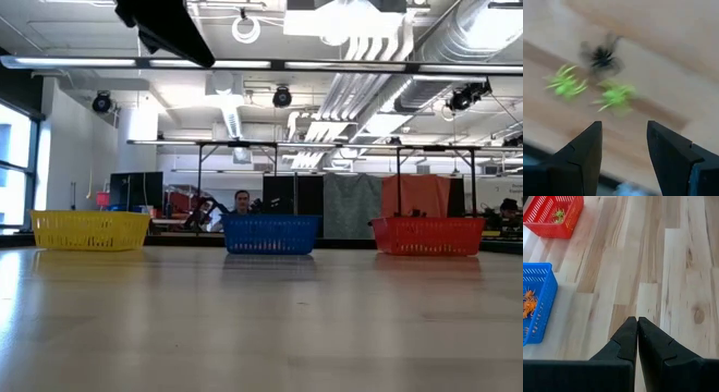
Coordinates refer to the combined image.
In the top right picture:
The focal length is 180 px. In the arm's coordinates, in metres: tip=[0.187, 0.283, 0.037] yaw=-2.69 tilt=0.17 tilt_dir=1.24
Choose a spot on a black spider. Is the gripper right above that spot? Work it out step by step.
Black spider: at (602, 57)
Going straight down, the gripper lands at: (629, 95)
Error right in the image ~ -0.022 m
Error up in the image ~ 0.032 m
Image right, in the arm's axes = (cos(yaw), sin(yaw)) = (cos(-2.69), sin(-2.69)) = (-0.900, -0.436)
Image up, in the arm's axes = (-sin(yaw), cos(yaw)) = (0.436, -0.900)
Move = error right * image right + error up * image up = -0.022 * (-0.900, -0.436) + 0.032 * (0.436, -0.900) = (0.034, -0.019) m
Target = tip + move = (0.187, 0.283) + (0.034, -0.019) = (0.221, 0.264) m
Length of the move = sqrt(0.034**2 + (-0.019)**2) = 0.039 m
Lined up (within 0.02 m)? 0.039 >= 0.02, so no
